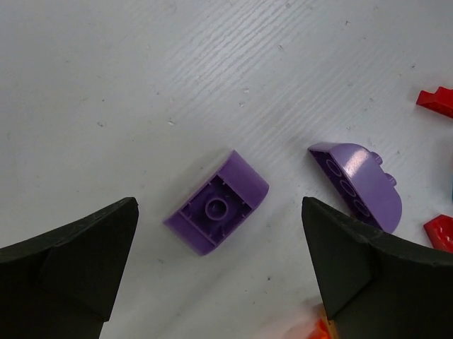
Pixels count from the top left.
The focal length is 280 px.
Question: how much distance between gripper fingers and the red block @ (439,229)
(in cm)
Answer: Approximately 15.9 centimeters.

